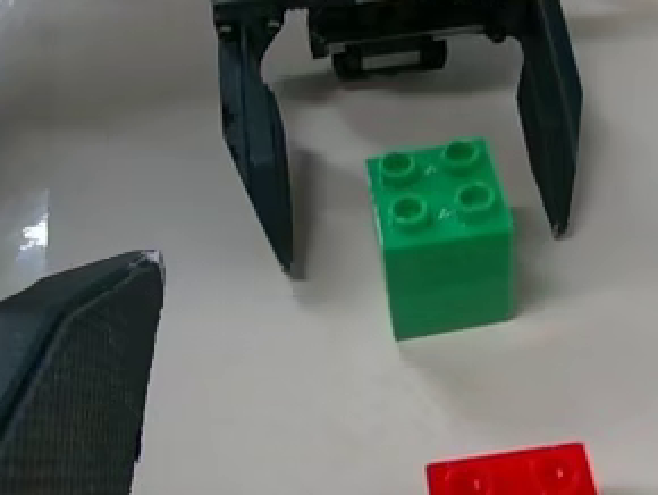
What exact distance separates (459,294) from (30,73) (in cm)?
19.2

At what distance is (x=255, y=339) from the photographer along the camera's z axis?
0.799ft

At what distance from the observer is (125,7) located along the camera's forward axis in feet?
1.140

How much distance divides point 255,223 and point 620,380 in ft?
0.377

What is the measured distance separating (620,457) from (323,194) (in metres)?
0.117

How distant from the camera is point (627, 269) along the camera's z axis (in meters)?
0.241

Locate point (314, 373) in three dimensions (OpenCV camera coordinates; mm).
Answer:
(-3, 32, 234)

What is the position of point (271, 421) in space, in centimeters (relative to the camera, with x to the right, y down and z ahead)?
(-1.4, 4.3, 22.7)

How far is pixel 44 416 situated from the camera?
0.071m

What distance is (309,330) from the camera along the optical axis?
24.3 centimetres

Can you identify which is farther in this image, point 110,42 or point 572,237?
point 110,42

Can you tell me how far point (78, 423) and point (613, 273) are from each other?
0.191 m

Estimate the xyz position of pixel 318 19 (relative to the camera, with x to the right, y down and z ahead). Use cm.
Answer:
(-0.3, -7.0, 27.3)

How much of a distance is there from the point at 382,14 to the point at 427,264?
0.307 ft

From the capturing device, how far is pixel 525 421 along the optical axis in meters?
0.218

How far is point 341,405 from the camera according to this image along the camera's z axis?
0.747ft

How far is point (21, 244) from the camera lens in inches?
11.11

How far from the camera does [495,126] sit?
0.280 metres

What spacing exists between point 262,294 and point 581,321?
88 mm
